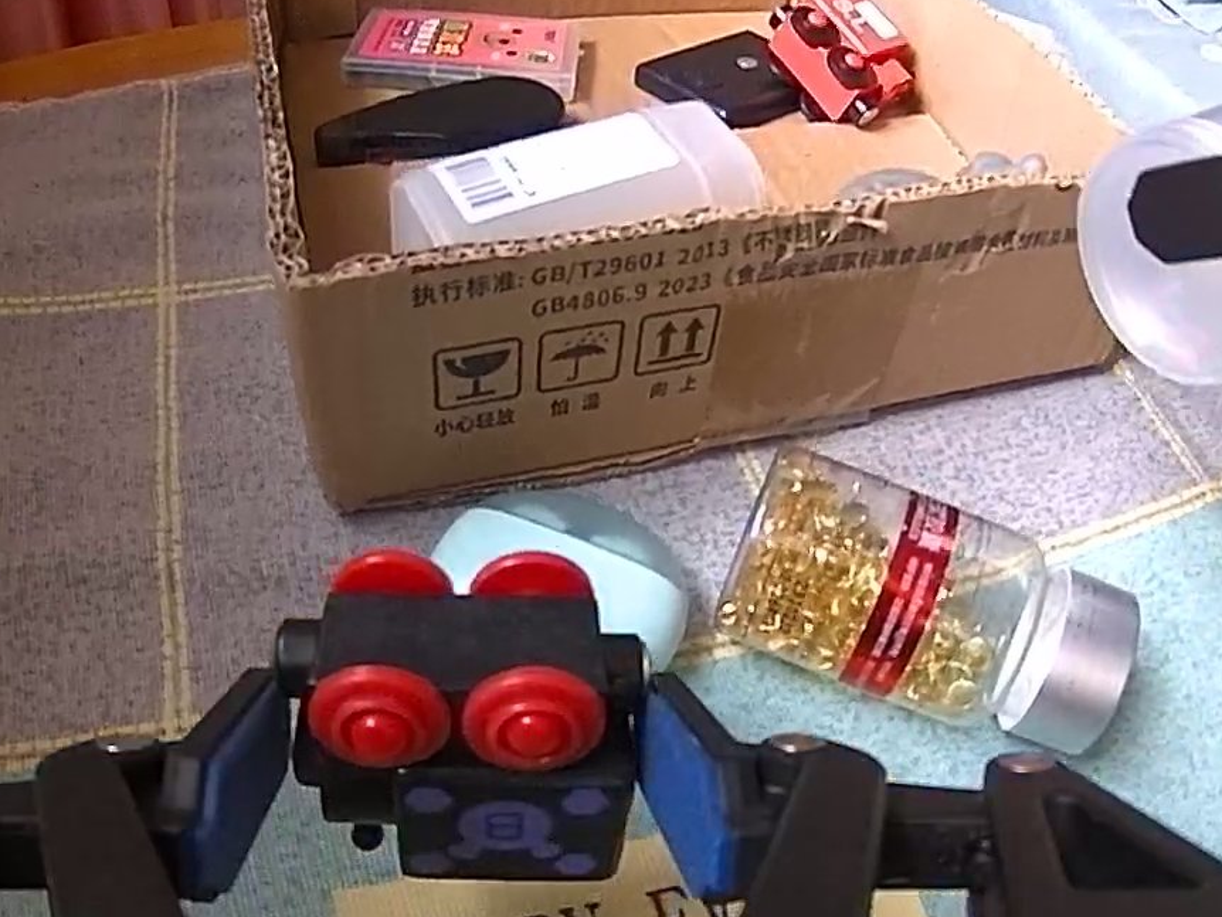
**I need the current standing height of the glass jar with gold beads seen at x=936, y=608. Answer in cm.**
4.4

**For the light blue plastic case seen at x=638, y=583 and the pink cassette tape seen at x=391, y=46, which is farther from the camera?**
pink cassette tape

